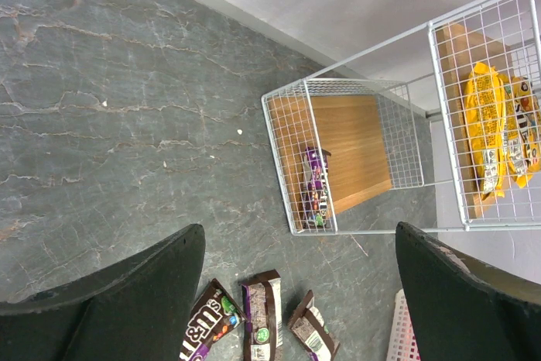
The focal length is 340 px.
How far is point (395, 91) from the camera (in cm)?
75.3
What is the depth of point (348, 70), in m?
0.63
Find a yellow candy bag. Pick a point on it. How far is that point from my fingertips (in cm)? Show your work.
Where the fingertips would meet: at (297, 228), depth ≈ 14.9 cm
Yellow candy bag: at (484, 106), depth ≈ 29.0 cm
Ahead = object depth - fingertip depth = 29.0 - 14.9 = 14.1 cm
Right of the fingertips ≈ 16.1 cm
Down from the fingertips ≈ -8.9 cm
Straight-line distance = √(ahead² + right² + down²) = √(14.1² + 16.1² + (-8.9)²) = 23.2 cm
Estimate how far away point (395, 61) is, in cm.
63.5
